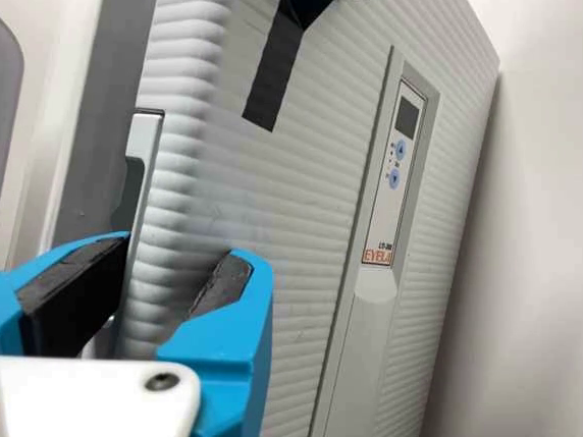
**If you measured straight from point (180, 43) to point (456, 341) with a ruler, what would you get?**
Roughly 295 mm.

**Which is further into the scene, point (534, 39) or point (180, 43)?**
Point (534, 39) is the farther one.

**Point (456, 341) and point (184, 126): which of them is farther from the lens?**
Farther: point (456, 341)

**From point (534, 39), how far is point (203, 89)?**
That's roughly 294 mm.

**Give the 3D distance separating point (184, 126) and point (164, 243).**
Around 30 mm.

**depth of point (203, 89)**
Its depth is about 117 mm.

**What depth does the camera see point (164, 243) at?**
The depth is 116 mm.

